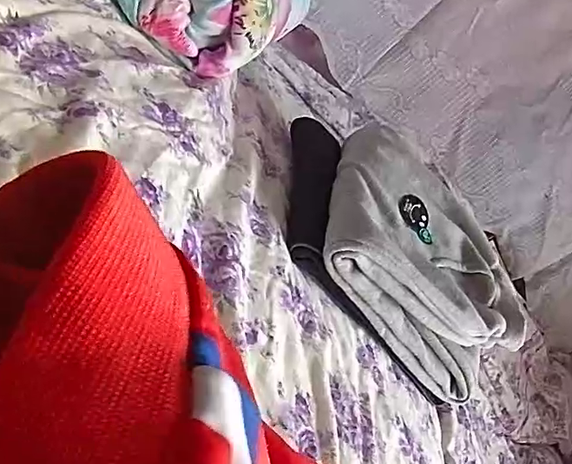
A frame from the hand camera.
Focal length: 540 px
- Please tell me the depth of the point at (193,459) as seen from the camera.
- 3.6 inches.
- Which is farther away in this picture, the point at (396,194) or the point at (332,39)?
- The point at (332,39).
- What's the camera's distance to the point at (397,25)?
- Around 31.7 inches.
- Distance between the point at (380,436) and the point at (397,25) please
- roughly 25.8 inches
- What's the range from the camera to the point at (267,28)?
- Maybe 17.7 inches.
